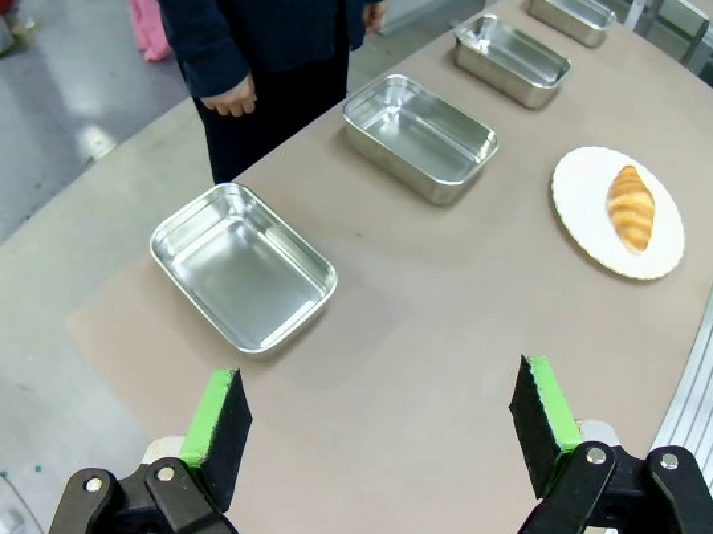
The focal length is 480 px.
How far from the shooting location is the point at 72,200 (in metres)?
1.581

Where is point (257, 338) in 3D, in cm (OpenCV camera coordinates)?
(-10.1, 7.4, 48.4)

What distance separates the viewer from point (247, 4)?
24.84 inches

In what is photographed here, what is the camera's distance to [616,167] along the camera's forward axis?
650 millimetres

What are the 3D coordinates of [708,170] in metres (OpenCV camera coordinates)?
(0.637, -0.169, 0.692)

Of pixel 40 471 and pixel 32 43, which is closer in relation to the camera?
pixel 40 471

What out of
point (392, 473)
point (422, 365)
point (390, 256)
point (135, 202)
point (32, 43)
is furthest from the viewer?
point (32, 43)

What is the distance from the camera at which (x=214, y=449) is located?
105mm

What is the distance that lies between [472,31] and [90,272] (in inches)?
53.91

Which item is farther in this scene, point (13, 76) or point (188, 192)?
point (13, 76)

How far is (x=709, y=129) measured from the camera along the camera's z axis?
0.754 meters

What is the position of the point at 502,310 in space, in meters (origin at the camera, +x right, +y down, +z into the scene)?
(0.167, 0.050, 0.530)

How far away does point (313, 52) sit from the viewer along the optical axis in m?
0.753

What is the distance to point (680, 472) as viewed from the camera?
8.3 centimetres

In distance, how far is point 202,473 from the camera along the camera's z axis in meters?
0.098

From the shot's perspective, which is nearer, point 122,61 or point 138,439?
point 138,439

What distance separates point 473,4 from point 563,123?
84.73 inches

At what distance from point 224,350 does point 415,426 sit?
208 millimetres

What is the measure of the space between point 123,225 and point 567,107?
1434 millimetres

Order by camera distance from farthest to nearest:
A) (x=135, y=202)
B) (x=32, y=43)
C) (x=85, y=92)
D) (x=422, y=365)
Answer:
(x=32, y=43), (x=85, y=92), (x=135, y=202), (x=422, y=365)

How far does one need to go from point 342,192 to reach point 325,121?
0.402ft

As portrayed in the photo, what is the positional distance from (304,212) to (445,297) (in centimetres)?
19.4

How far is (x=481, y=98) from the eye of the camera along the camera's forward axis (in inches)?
27.77
